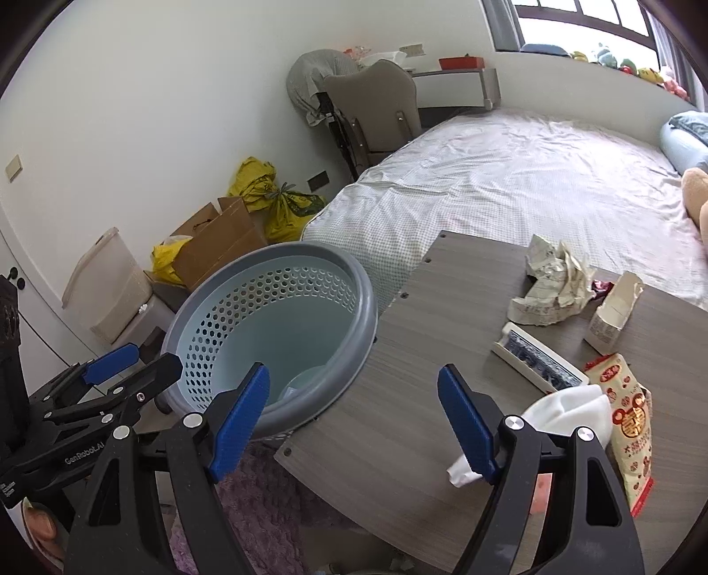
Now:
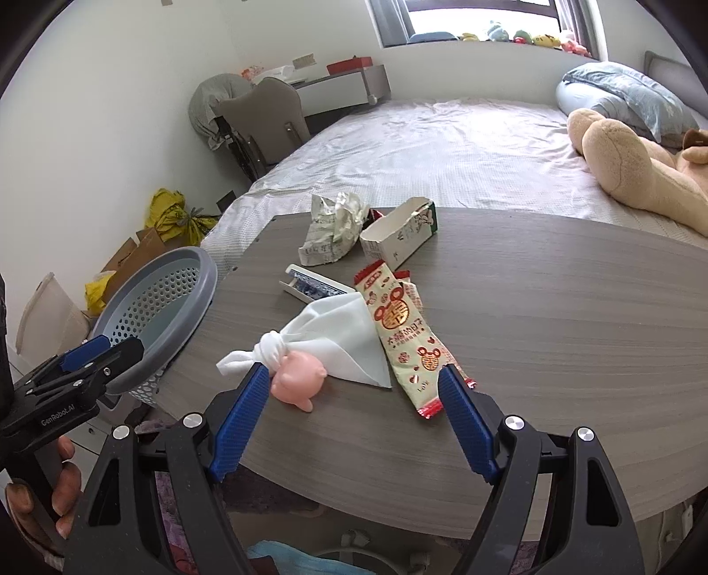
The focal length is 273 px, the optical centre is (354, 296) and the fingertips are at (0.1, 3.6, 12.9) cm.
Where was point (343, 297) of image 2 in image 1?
[587, 391]
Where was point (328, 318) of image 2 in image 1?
[575, 417]
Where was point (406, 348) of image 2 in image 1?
[637, 457]
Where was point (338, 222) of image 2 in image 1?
[569, 284]
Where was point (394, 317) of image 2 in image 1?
[634, 425]
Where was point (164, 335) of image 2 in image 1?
[316, 380]
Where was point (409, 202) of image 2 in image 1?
[625, 277]
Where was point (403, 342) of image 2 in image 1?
[637, 452]
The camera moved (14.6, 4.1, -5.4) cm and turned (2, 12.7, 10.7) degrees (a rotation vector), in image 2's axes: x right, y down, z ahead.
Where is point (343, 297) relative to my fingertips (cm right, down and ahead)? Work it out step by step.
In image 1: (587, 391)
Lens distortion: too large to triangulate
Estimated depth ≈ 20.8 cm
Right of the camera = (x - centre x) · depth / focal length = (343 - 354) · 20.8 / 273 = -0.8 cm
Down from the camera = (y - centre y) · depth / focal length = (297 - 296) · 20.8 / 273 = 0.1 cm
Offset = (right, down, depth) - fingertips = (-0.8, 0.1, 20.8) - (0.1, 3.6, 12.9) = (-0.9, -3.5, 7.9) cm
Is that point where the fingertips would close? no
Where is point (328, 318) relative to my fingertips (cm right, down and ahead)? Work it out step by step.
In image 1: (575, 417)
Lens distortion: too large to triangulate
Estimated depth ≈ 19.9 cm
Right of the camera = (x - centre x) · depth / focal length = (328 - 354) · 19.9 / 273 = -1.9 cm
Down from the camera = (y - centre y) · depth / focal length = (318 - 296) · 19.9 / 273 = 1.6 cm
Offset = (right, down, depth) - fingertips = (-1.9, 1.6, 19.9) - (0.1, 3.6, 12.9) = (-2.0, -2.0, 7.0) cm
Is that point where the fingertips would close? no
